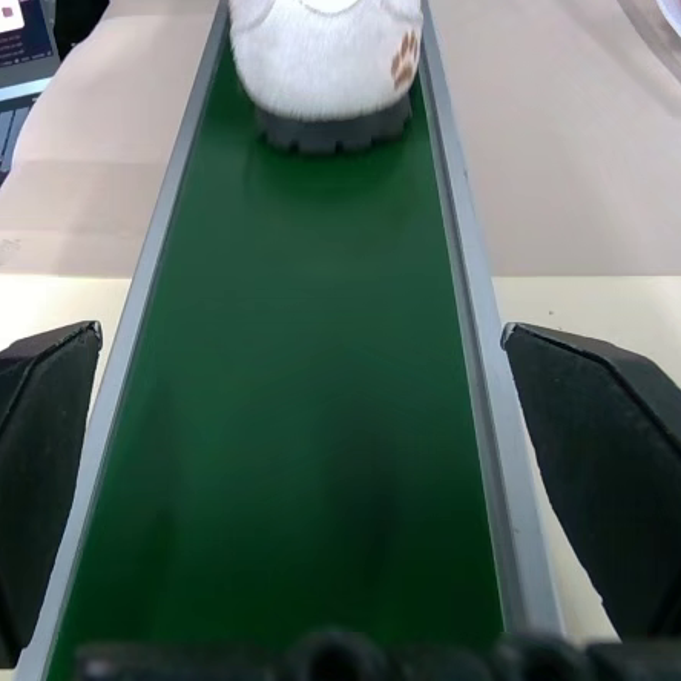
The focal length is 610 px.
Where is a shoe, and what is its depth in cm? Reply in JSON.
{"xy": [324, 14], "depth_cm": 17.7}
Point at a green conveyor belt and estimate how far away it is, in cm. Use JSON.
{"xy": [290, 493], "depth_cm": 12.3}
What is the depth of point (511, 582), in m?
0.110
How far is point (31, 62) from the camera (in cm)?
51.7
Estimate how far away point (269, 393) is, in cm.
14.1
